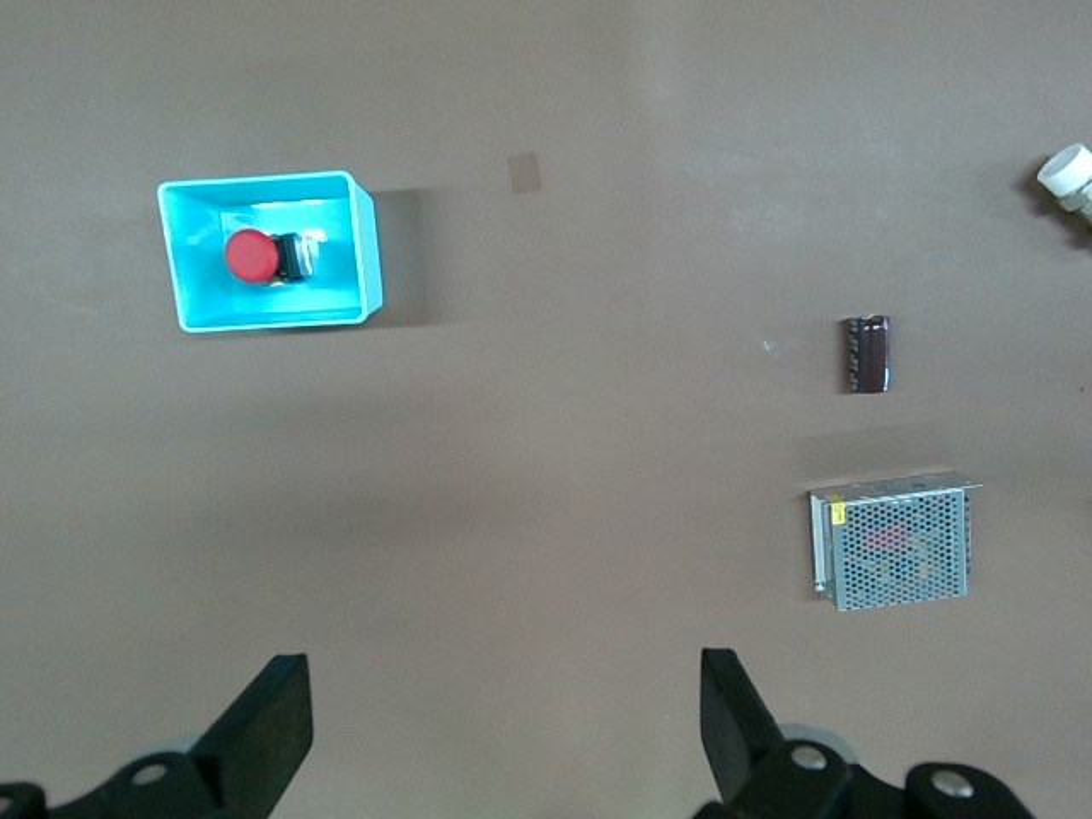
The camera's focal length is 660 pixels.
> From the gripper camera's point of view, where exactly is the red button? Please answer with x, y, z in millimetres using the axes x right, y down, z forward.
[-216, -115, 474]
